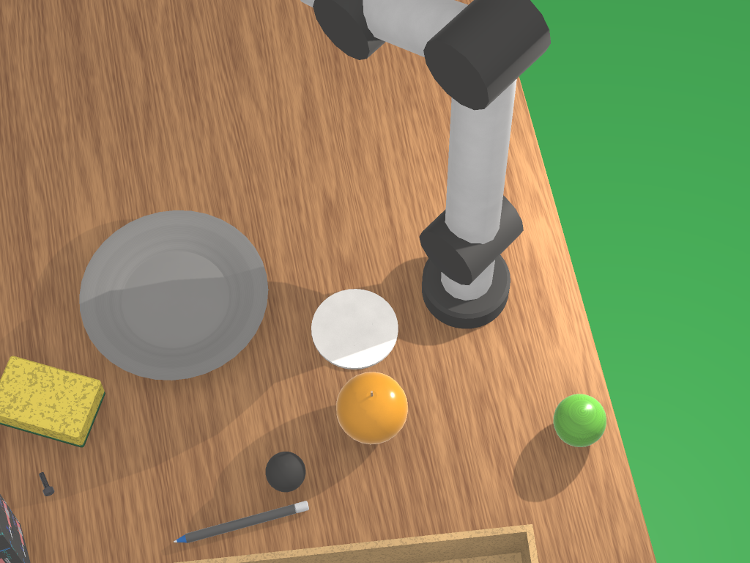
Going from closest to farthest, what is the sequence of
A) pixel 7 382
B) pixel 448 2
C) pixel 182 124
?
1. pixel 448 2
2. pixel 7 382
3. pixel 182 124

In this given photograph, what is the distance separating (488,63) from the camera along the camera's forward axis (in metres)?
1.317

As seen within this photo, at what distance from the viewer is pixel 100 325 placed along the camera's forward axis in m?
1.751

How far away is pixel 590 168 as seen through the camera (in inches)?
107.16

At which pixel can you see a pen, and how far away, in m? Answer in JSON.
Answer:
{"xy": [244, 523], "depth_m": 1.654}

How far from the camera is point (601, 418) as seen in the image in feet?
5.462

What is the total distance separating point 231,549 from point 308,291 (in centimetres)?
31.1

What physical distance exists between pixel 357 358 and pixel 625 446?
0.880m

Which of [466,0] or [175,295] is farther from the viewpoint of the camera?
[466,0]

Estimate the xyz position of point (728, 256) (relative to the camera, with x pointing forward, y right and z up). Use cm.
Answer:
(264.6, 59.5, 4.3)

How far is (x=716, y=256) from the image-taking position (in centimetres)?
264.5

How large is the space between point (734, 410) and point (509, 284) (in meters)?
0.905

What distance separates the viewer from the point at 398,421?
1660 mm

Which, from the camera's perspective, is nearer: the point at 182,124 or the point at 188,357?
the point at 188,357

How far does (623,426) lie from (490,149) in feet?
3.773

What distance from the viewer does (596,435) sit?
1.664 metres

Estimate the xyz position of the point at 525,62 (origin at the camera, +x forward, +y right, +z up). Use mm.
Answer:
(1346, 129, 187)

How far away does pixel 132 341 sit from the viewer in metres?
1.750

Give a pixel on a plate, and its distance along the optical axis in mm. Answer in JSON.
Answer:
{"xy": [173, 295], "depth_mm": 1778}
